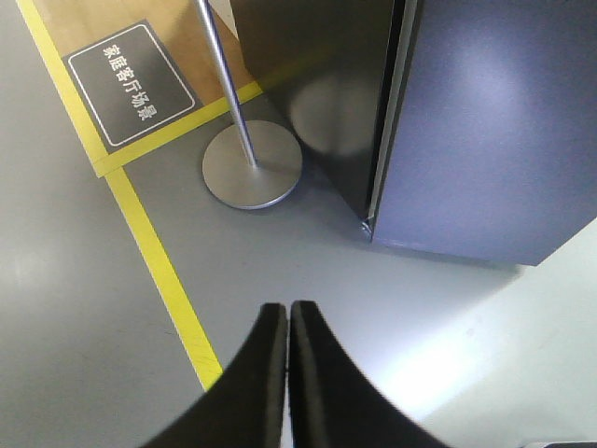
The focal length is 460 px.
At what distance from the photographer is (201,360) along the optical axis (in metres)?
1.04

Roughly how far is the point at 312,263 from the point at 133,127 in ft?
2.22

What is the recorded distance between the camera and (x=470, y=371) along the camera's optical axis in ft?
3.13

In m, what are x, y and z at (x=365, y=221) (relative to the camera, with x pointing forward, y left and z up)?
(1.117, -0.189, -0.046)

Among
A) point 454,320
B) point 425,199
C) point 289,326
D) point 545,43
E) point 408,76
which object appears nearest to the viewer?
point 289,326

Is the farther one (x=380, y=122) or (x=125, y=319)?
(x=125, y=319)

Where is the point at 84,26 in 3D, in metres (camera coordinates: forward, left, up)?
(1.565, 0.682, 0.593)

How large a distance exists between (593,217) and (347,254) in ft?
1.69

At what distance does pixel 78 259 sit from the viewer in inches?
46.66

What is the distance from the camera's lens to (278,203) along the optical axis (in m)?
1.20

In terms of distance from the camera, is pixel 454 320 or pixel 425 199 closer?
pixel 425 199

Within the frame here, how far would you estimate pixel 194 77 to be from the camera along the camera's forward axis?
1.42 metres

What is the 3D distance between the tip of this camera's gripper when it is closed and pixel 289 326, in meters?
0.008

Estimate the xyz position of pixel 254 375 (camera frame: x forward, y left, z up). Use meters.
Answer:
(0.076, 0.005, -0.028)

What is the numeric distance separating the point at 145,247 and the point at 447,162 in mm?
787

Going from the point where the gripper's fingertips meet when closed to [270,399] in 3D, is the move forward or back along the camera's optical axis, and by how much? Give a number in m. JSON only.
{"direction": "back", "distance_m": 0.052}

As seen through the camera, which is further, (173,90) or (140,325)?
(173,90)

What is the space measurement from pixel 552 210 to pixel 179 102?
103.3 centimetres

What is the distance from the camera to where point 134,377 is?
1035 mm

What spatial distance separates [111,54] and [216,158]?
580mm

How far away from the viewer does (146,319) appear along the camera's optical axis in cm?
109.6

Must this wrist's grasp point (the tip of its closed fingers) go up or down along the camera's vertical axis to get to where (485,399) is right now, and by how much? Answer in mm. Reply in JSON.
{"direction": "down", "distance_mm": 365}

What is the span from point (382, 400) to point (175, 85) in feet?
4.75

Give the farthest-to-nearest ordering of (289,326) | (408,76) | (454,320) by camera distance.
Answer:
(454,320)
(408,76)
(289,326)

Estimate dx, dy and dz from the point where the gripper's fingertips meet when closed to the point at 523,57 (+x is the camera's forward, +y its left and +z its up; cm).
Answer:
(39.0, -26.0, 19.0)

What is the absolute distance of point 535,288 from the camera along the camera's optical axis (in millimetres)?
1011

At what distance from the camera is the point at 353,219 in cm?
115.1
